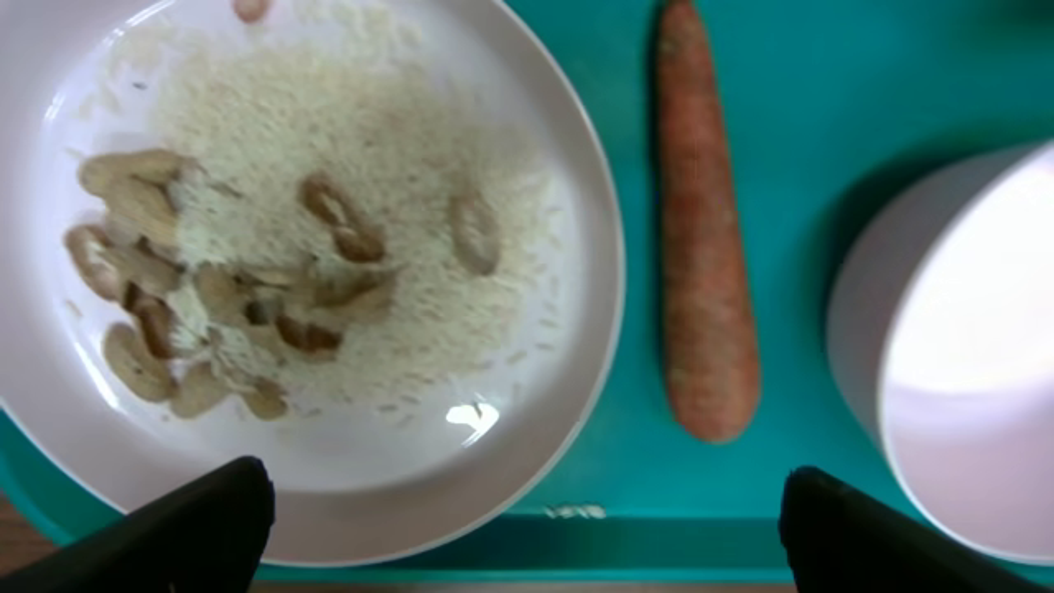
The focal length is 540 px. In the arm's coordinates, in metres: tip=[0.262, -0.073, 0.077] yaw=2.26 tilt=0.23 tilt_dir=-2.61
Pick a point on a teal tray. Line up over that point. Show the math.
Teal tray: pixel (880, 88)
Where the gripper would land: (517, 345)
Gap right in the picture: about 0.109 m
Gap up in the picture: about 0.081 m
Picture right, in the arm's axes = (cos(yaw), sin(yaw)) = (cos(2.26), sin(2.26)) = (-0.636, 0.772)
Picture up, in the arm's axes = (-sin(yaw), cos(yaw)) = (-0.772, -0.636)
Move = gap right * picture right + gap up * picture up = 0.109 * (-0.636, 0.772) + 0.081 * (-0.772, -0.636) = (-0.132, 0.033) m
New position = tip + move = (0.262, -0.073) + (-0.132, 0.033) = (0.130, -0.040) m
Length of the move = sqrt((-0.132)^2 + 0.033^2) = 0.136 m
Lined up before the move (within 0.02 m)? 0.136 >= 0.02, so no
